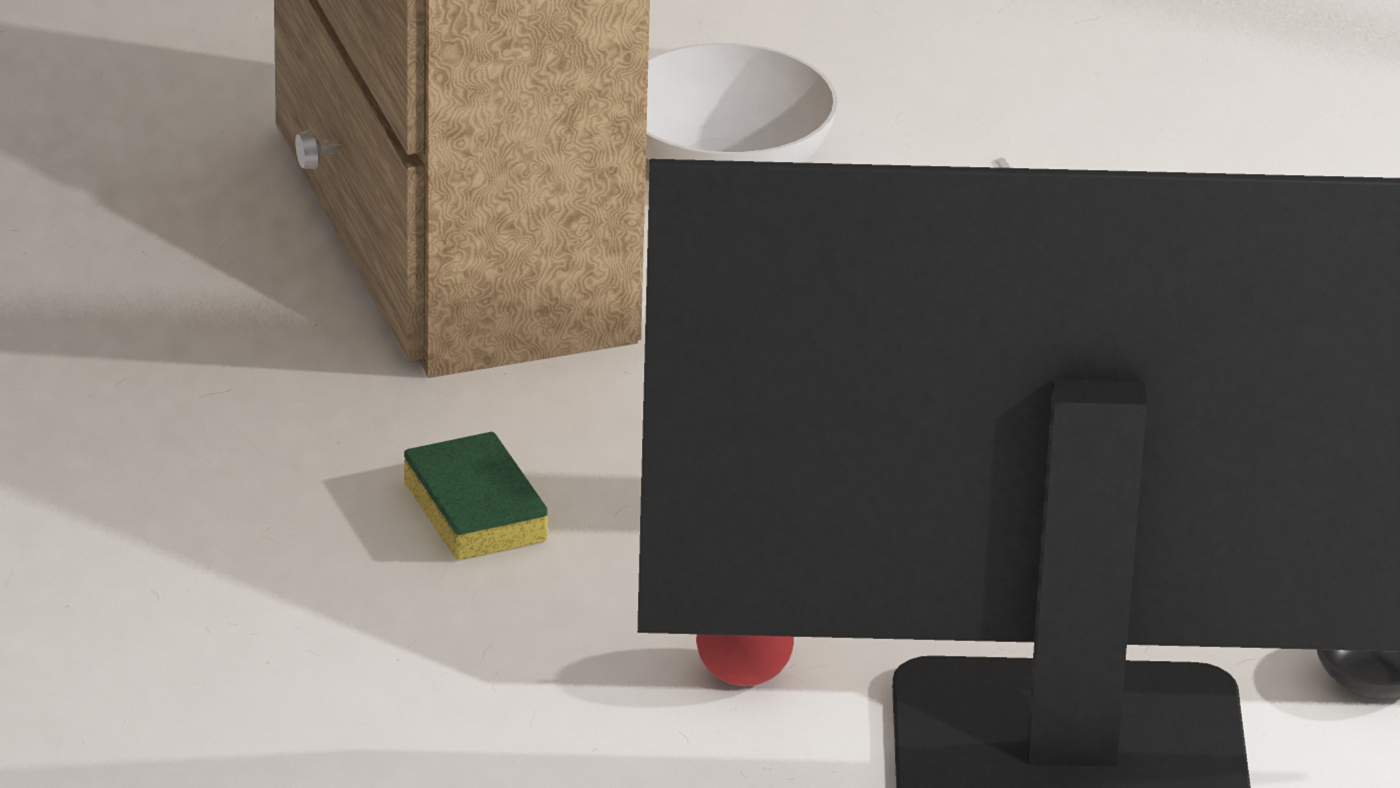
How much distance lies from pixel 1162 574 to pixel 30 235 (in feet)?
3.17

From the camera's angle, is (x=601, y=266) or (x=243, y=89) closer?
(x=601, y=266)

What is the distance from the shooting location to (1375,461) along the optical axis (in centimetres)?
353.8

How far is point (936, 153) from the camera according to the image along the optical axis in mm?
4268

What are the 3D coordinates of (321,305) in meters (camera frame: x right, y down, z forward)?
(-0.264, -0.062, 4.072)

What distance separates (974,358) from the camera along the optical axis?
3.50 m

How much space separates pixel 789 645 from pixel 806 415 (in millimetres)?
224

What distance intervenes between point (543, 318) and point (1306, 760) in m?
0.66

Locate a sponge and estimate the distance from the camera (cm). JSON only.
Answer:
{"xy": [475, 495], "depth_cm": 383.4}

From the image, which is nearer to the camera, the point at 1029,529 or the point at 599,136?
the point at 1029,529

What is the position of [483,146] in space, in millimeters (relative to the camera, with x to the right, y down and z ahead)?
(-145, -166, 3912)

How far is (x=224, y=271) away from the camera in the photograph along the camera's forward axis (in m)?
4.11

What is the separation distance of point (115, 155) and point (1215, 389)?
1.04 m

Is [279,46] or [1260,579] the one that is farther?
[279,46]

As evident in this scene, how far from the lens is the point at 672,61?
4.27 m

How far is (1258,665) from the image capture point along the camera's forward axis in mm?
3744

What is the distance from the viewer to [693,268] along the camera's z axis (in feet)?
11.37

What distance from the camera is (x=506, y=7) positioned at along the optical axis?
3.86 m
